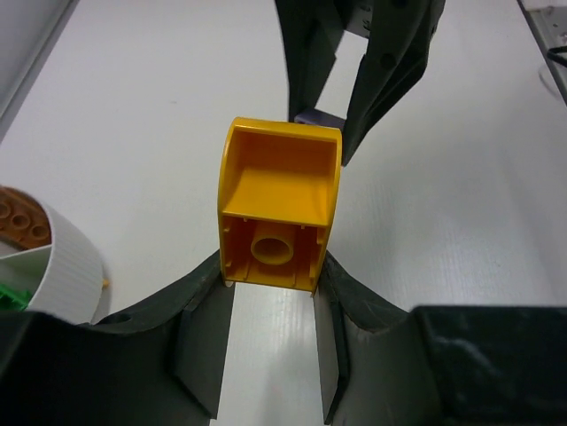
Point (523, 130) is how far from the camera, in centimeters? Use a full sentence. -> Seen from the camera, point (523, 130) lies at a depth of 39.2 cm.
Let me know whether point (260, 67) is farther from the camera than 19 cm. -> Yes
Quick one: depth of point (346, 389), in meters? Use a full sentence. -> Point (346, 389) appears at a camera distance of 0.066 m.
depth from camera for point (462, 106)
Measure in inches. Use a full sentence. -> The camera sees point (462, 106) at a depth of 16.3 in.
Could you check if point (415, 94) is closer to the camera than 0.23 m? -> No
